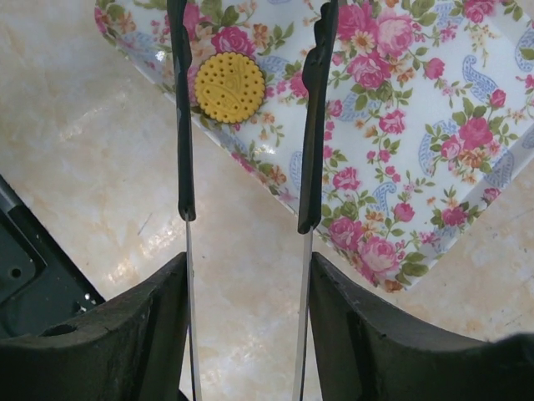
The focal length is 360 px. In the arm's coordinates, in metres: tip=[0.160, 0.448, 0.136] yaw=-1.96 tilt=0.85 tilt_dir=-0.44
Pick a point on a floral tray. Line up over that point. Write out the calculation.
Floral tray: at (454, 92)
Going straight down, the gripper lands at: (243, 226)
Gap right in the picture: about 0.155 m
Gap up in the picture: about 0.099 m
Picture right, in the arm's axes = (cos(yaw), sin(yaw)) = (cos(-1.96), sin(-1.96)) = (-0.379, -0.925)
Picture up, in the arm's axes = (-sin(yaw), cos(yaw)) = (0.925, -0.379)
Move = gap right * picture right + gap up * picture up = 0.155 * (-0.379, -0.925) + 0.099 * (0.925, -0.379) = (0.033, -0.181) m
Goal = tip + move = (0.160, 0.448) + (0.033, -0.181) = (0.193, 0.267) m
Length of the move = sqrt(0.033^2 + (-0.181)^2) = 0.184 m
Lined up to begin with (within 0.02 m)? 0.184 >= 0.02, so no
